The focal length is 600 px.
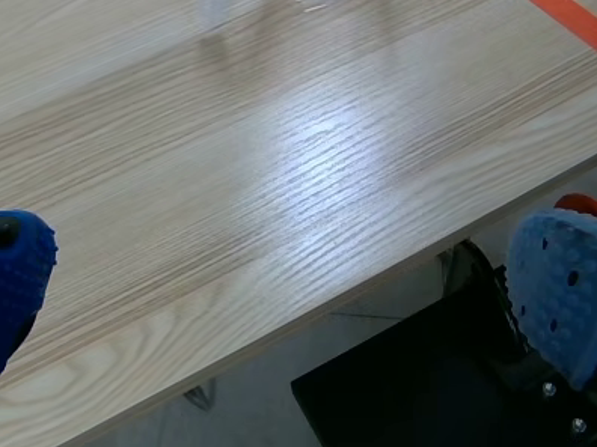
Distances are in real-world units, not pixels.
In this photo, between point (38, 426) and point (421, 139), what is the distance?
237 millimetres

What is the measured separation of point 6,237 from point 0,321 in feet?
0.046

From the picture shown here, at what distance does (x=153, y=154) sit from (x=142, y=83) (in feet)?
0.190

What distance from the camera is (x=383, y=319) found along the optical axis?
1049mm

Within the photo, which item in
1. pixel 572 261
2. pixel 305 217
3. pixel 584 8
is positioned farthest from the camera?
pixel 584 8

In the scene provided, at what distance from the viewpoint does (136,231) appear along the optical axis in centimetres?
30.3

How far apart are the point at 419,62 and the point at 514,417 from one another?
11.00 inches

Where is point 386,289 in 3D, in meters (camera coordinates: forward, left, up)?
(1.077, -0.154, -0.117)

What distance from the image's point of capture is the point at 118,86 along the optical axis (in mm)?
357

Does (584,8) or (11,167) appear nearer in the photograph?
(11,167)

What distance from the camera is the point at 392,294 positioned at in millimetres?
1073

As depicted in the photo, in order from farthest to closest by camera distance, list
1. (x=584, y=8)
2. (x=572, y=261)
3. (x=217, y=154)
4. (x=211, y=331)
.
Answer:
(x=584, y=8) > (x=217, y=154) > (x=211, y=331) > (x=572, y=261)

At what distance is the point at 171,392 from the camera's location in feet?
0.867

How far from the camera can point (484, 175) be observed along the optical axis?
312 millimetres

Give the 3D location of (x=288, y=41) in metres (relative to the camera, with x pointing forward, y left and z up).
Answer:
(0.370, 0.007, 0.114)

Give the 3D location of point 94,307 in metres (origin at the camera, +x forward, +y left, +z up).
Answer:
(0.281, 0.100, -0.041)

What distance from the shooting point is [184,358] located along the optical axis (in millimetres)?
267

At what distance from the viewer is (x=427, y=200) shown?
0.306 m

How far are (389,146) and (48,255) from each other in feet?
0.796

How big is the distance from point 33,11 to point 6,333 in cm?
37.7

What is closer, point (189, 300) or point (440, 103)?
point (189, 300)

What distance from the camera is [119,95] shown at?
0.354 m

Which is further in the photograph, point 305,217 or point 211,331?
point 305,217
